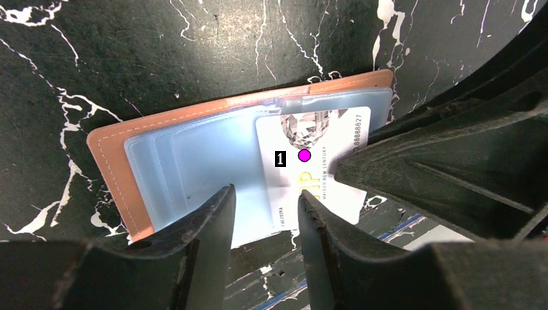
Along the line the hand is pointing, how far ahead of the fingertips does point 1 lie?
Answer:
0.7 cm
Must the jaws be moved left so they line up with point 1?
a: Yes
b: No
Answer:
b
